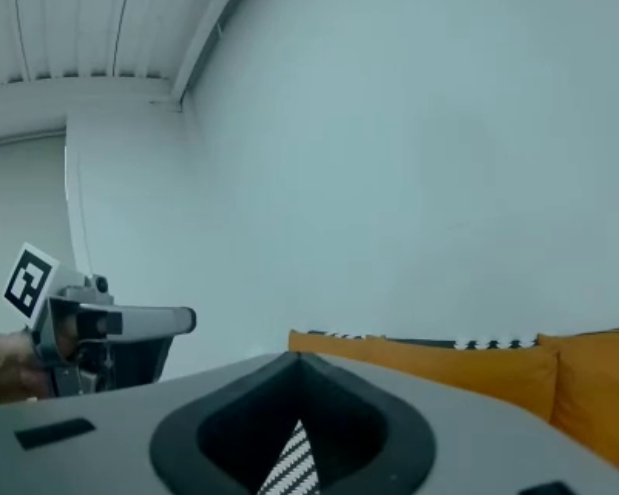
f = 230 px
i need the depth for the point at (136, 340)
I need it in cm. Its depth is about 16.5 cm.
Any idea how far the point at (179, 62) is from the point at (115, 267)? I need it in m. Approximately 1.841 m.
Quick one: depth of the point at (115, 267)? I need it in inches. Its depth is about 51.8 in.
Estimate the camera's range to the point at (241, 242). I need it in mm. Somewhere near 1500 mm.
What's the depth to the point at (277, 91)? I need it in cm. Roughly 102.8 cm.
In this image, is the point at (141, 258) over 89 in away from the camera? no
